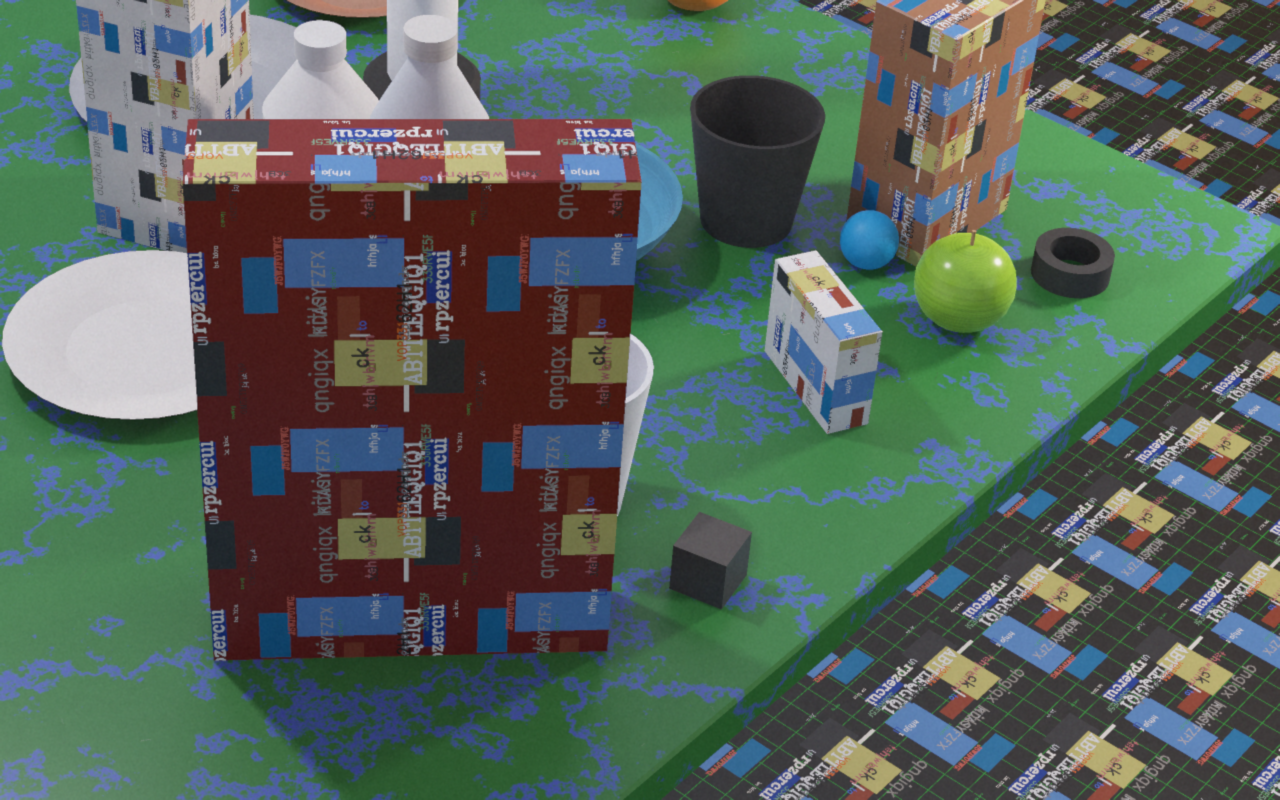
Could you estimate how far the surface at x=313, y=390 is from the camera? Reply in plain English.
Roughly 1.18 m.

Could you estimate how far the box at x=822, y=341 is from the camera? Reply in plain English.
Roughly 1.44 m.

Could you estimate how far the surface at x=696, y=165 is from the camera? Reply in plain English.
Roughly 1.59 m.

Could you estimate how far the surface at x=787, y=374 is from the camera? Reply in plain English.
Roughly 1.50 m.

Could you estimate how far the cube at x=710, y=560 is from the camera? Reply in plain English.
Roughly 1.33 m.

Could you estimate how far the surface at x=452, y=585 is from the camera? Reply in plain English.
Roughly 1.27 m.

Camera-to-surface at x=604, y=473 range? Reply in plain English.
About 1.23 m.

What's the distance to the surface at x=1174, y=799 from the camera position? Reply in plain English.
I'd say 2.13 m.

